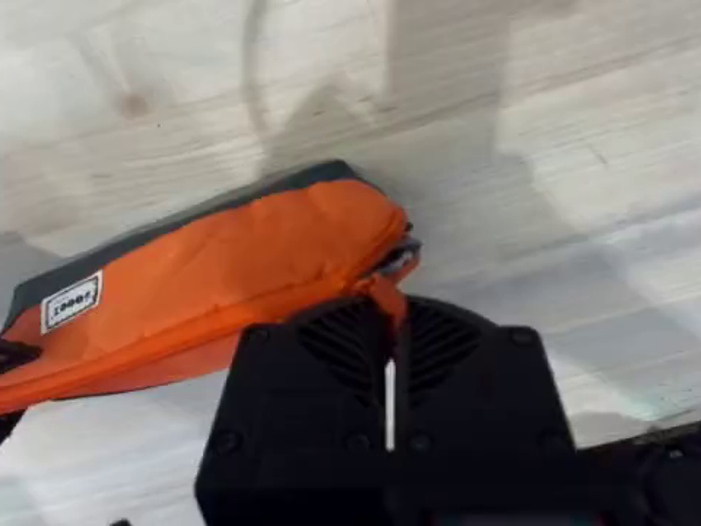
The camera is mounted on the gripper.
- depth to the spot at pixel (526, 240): 30.8 cm
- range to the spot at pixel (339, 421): 11.8 cm
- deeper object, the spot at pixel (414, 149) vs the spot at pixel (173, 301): the spot at pixel (414, 149)
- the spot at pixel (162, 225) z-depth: 30.9 cm
